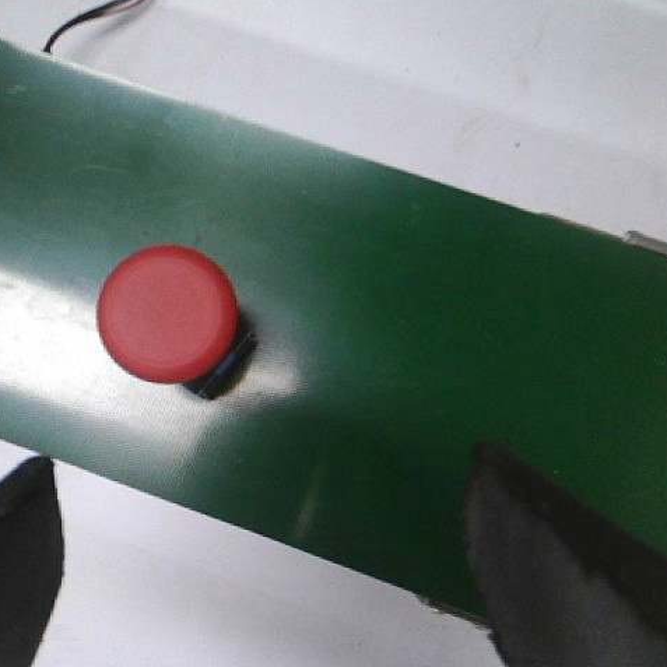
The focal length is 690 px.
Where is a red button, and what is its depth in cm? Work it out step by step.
Position in the image: (168, 304)
Edge pixels: (98, 313), (238, 313)
Size in pixels = 238 - 98 = 140 px
Actual size ≈ 3.3 cm
Depth = focal length * actual size / size in pixels = 690 * 3.3 / 140 = 16.3 cm
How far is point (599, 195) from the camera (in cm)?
33.3
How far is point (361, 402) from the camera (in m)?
0.25
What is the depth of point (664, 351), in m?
0.25
